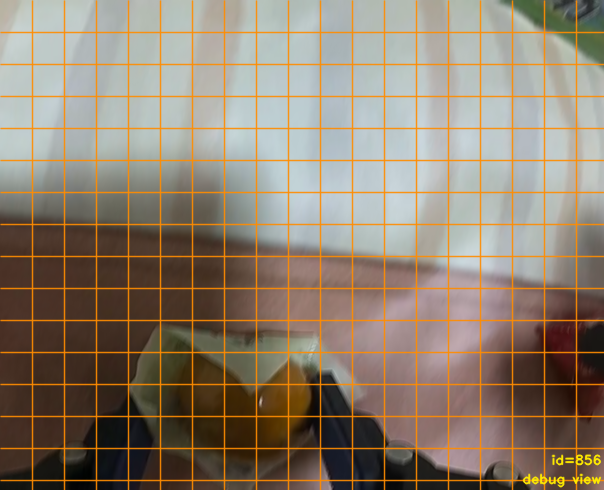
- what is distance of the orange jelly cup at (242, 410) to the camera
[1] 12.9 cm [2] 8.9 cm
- 2
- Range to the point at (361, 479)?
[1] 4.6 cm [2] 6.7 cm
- 2
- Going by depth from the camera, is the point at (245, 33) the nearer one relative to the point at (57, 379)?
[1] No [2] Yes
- 1
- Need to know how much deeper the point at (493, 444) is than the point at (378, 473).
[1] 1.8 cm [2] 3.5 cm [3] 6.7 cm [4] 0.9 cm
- 3
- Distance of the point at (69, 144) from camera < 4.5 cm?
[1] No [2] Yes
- 1
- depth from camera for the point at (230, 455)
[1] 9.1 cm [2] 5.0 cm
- 1
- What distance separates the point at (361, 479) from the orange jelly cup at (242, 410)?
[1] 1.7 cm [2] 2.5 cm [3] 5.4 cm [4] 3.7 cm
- 4
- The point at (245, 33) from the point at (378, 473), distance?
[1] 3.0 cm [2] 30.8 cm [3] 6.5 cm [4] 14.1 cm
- 4
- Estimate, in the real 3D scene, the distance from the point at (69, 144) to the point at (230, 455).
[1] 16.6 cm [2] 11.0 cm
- 2
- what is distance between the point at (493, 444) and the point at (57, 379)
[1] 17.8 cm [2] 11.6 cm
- 1
